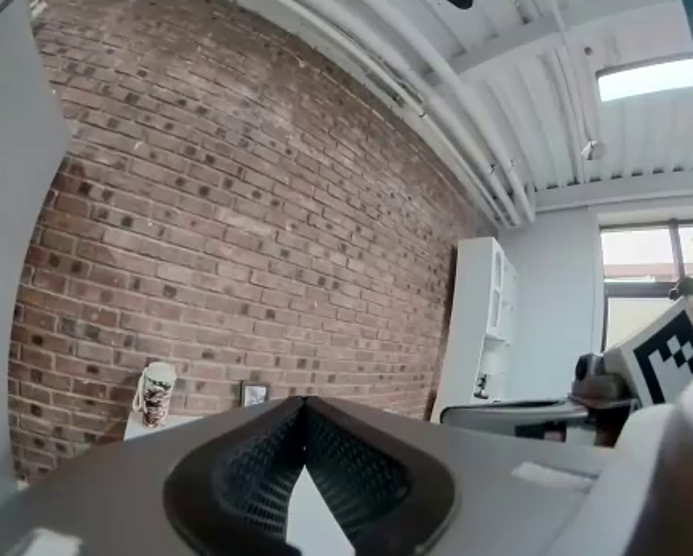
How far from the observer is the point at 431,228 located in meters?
1.578

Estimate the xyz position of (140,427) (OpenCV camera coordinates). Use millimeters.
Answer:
(-536, 409, 438)

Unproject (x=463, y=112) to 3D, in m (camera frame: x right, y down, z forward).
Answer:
(0.773, -1.027, 1.341)

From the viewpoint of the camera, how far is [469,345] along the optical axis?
148.7 cm

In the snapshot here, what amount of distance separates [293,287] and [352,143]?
2.543 feet

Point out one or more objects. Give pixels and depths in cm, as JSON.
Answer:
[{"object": "cup", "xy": [154, 396], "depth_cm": 46.4}]

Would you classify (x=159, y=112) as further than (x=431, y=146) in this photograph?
No

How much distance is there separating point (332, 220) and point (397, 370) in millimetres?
894

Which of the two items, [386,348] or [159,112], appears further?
[386,348]

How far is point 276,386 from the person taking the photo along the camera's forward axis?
2.714 ft

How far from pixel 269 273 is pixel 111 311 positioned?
522 mm

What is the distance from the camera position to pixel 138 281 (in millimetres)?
532

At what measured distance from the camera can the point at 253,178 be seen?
0.781 m

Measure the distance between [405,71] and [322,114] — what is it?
541 millimetres

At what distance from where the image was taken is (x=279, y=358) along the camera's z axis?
33.02 inches

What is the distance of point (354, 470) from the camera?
2.87 inches

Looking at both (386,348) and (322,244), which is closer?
(322,244)

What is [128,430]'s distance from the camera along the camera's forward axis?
40.1 cm
